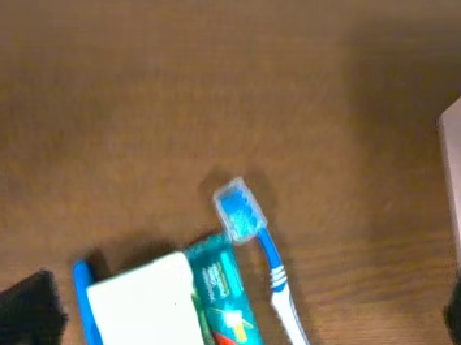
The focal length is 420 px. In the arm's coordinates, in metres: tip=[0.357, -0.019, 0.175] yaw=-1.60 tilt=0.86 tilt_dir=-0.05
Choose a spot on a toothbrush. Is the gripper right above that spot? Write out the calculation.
Toothbrush: at (236, 205)
Where the gripper would land: (250, 310)
Offset right in the picture ≈ -0.010 m
Offset up in the picture ≈ 0.063 m
Picture right, in the arm's axes = (cos(yaw), sin(yaw)) = (cos(-1.60), sin(-1.60)) = (-0.029, -1.000)
Picture up, in the arm's axes = (-sin(yaw), cos(yaw)) = (1.000, -0.029)
Move = offset right · picture right + offset up · picture up = -0.010 · (-0.029, -1.000) + 0.063 · (1.000, -0.029) = (0.063, 0.008) m
Goal = tip + move = (0.357, -0.019) + (0.063, 0.008) = (0.420, -0.011) m
Distance to move = √(0.063² + 0.008²) = 0.064 m
Lined up (within 0.02 m)? 0.064 ≥ 0.02, so no
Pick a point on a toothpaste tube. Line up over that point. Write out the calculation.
Toothpaste tube: at (219, 284)
Where the gripper would land: (250, 310)
Offset right in the picture ≈ -0.018 m
Offset up in the picture ≈ 0.014 m
Picture right, in the arm's axes = (cos(yaw), sin(yaw)) = (cos(-1.60), sin(-1.60)) = (-0.029, -1.000)
Picture up, in the arm's axes = (-sin(yaw), cos(yaw)) = (1.000, -0.029)
Move = offset right · picture right + offset up · picture up = -0.018 · (-0.029, -1.000) + 0.014 · (1.000, -0.029) = (0.015, 0.018) m
Goal = tip + move = (0.357, -0.019) + (0.015, 0.018) = (0.372, -0.001) m
Distance to move = √(0.015² + 0.018²) = 0.023 m
Lined up to begin with (within 0.02 m)? 0.023 ≥ 0.02, so no
